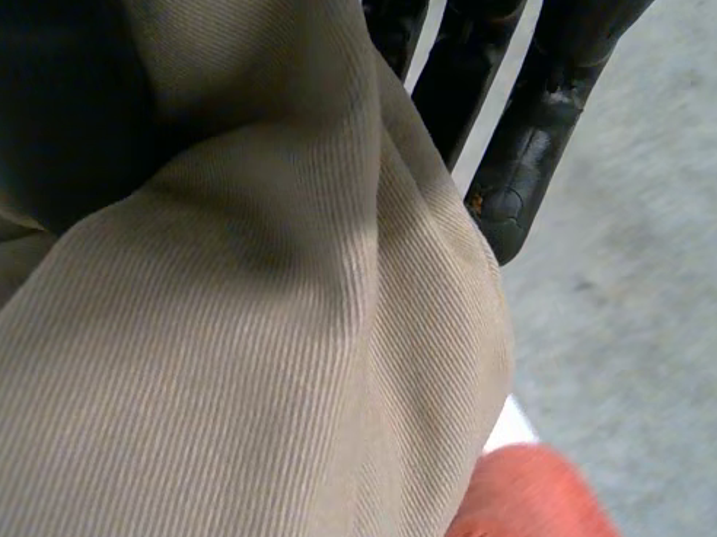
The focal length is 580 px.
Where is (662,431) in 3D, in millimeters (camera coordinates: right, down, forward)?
(255, 137, 508)

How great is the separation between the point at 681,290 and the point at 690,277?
13mm

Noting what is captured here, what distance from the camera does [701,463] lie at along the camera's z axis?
50.1cm

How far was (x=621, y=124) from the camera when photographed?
1.611 feet

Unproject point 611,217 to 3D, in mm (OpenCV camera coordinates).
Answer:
(213, -44, 502)

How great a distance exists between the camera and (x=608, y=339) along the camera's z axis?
0.514 metres

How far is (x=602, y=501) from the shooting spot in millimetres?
531

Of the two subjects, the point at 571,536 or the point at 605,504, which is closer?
the point at 571,536

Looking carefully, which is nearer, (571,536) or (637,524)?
(571,536)

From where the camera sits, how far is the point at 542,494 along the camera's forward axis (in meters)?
0.237

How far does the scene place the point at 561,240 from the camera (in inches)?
20.37

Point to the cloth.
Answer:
(216, 384)

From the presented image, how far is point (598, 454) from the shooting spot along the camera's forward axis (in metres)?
0.528

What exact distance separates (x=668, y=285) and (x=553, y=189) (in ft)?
0.397

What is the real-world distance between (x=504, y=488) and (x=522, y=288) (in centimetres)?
33.9

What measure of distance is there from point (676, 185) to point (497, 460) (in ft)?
1.086

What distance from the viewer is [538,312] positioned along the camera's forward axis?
53.1 cm

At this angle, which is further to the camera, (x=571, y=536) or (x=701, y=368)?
(x=701, y=368)
